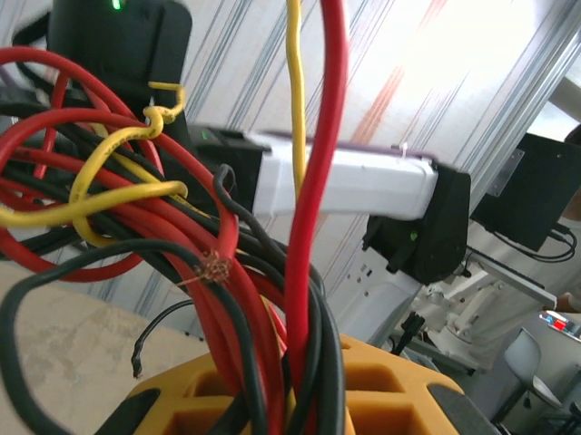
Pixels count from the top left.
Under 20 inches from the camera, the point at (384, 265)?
Yes
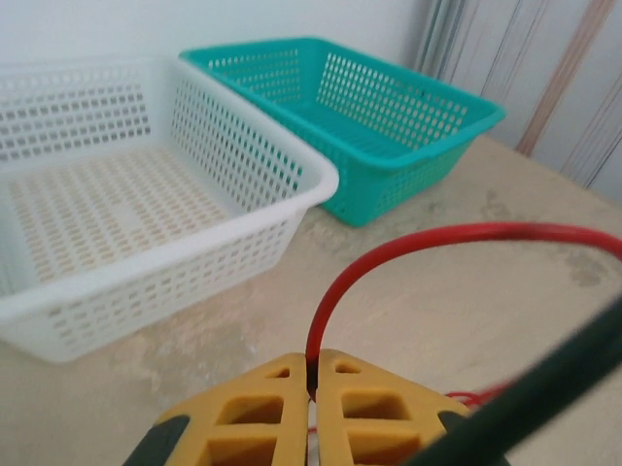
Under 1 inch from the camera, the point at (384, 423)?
No
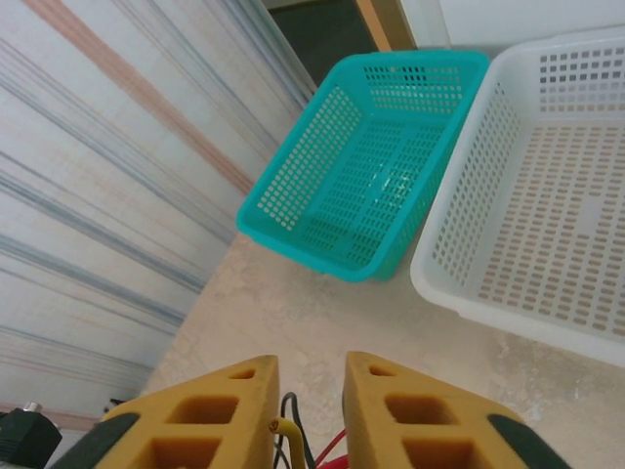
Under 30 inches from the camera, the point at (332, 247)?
Yes
